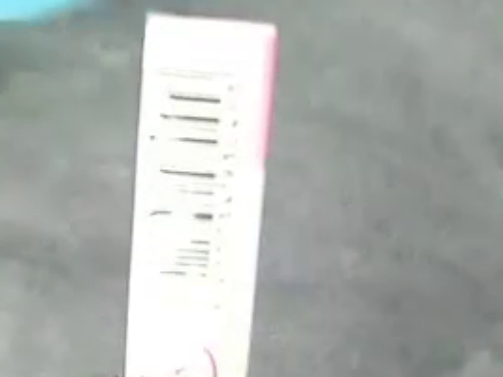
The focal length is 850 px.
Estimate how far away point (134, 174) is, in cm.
24.6
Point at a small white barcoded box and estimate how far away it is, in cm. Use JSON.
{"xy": [206, 66], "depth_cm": 11.8}
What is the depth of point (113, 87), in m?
0.247
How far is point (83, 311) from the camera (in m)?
0.243
